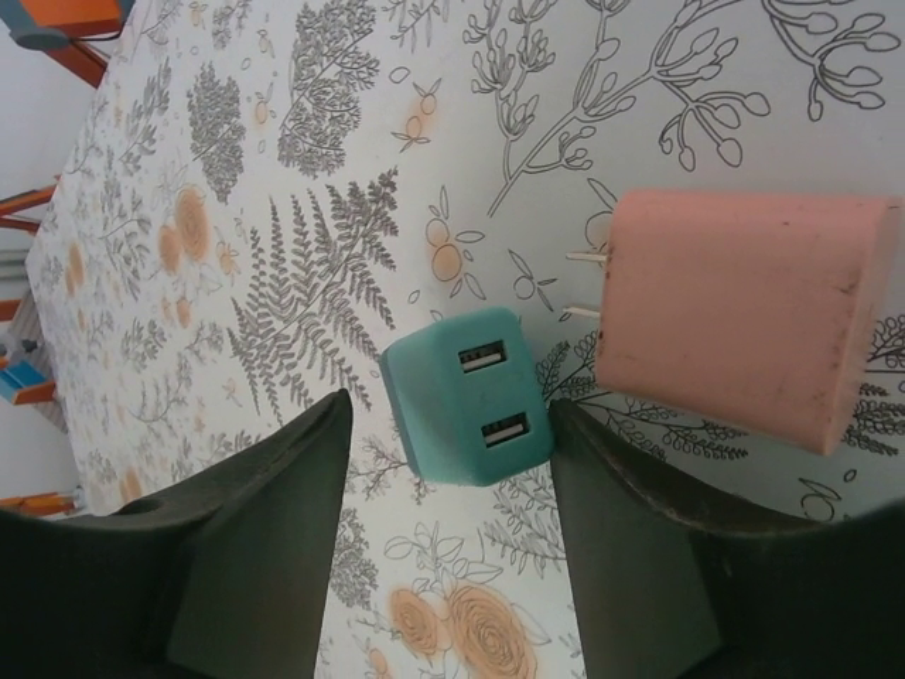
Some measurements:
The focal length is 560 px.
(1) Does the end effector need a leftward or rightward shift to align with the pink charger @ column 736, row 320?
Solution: Right
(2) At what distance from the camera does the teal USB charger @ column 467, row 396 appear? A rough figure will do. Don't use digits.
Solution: Five inches
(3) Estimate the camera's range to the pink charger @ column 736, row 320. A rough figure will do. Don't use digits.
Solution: Four inches
